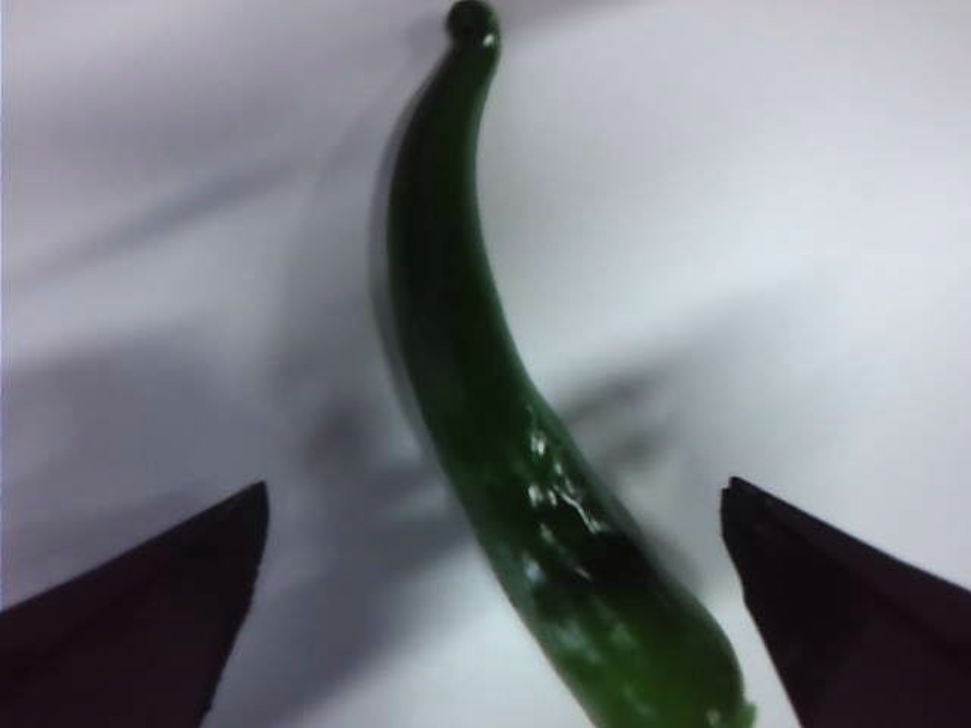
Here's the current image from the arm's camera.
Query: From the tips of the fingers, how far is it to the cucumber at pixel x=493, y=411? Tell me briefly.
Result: 1.8 cm from the fingertips.
